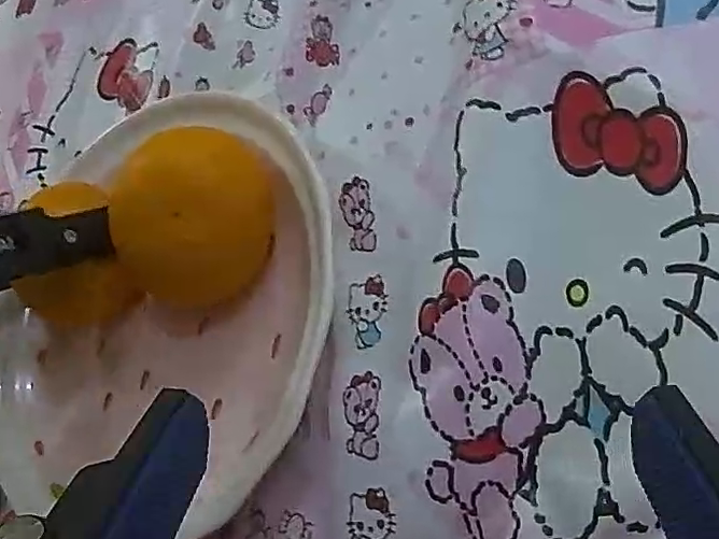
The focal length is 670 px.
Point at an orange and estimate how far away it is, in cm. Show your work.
Position in the image: (191, 199)
Opposite edges: (192, 126), (192, 309)
Apparent size = 309 - 126 = 183 px
Actual size ≈ 6.6 cm
Depth = focal length · actual size / apparent size = 670 · 6.6 / 183 = 24.2 cm
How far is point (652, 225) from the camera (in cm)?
17.6
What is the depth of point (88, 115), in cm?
33.2
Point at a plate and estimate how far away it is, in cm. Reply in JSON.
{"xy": [66, 393], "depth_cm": 26.6}
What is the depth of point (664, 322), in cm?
16.6
